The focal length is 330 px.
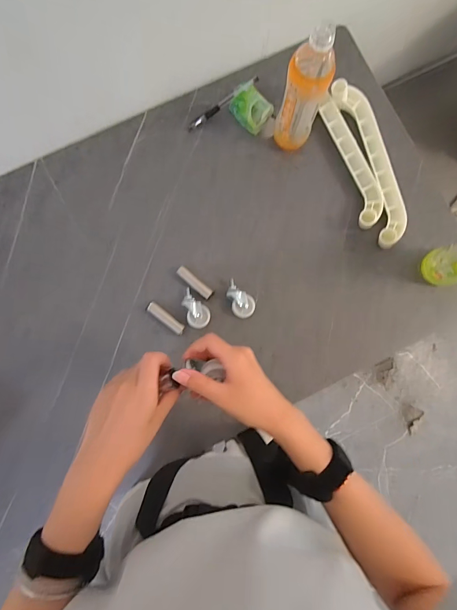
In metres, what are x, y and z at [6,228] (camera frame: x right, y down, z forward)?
(-0.398, -0.137, 0.589)

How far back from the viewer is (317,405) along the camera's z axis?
1264 mm

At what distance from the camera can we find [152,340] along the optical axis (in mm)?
576

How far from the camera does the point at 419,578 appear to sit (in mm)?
296

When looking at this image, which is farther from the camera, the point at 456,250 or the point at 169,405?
the point at 456,250

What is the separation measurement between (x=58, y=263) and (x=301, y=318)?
44.3 centimetres

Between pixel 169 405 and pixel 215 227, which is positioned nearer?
pixel 169 405

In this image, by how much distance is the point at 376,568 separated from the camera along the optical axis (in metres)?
0.310

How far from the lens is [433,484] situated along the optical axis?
4.052 feet

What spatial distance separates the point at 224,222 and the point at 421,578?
1.740ft

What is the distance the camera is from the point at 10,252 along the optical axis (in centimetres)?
58.9

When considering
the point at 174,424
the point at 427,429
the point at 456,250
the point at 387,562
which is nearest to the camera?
the point at 387,562

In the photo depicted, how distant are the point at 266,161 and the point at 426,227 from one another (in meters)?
0.309

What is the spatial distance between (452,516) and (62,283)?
60.02 inches

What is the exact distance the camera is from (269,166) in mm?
608

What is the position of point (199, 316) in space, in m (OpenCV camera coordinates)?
(-0.048, 0.019, 0.558)

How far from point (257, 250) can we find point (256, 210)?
0.242ft

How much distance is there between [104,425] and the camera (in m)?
0.316

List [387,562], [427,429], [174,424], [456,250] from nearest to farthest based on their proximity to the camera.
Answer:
[387,562] → [456,250] → [174,424] → [427,429]

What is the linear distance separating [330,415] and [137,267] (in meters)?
1.013

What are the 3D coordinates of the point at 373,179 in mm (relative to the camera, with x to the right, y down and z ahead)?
(257, -221, 582)

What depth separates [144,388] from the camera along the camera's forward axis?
317 mm

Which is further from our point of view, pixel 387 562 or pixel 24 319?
pixel 24 319
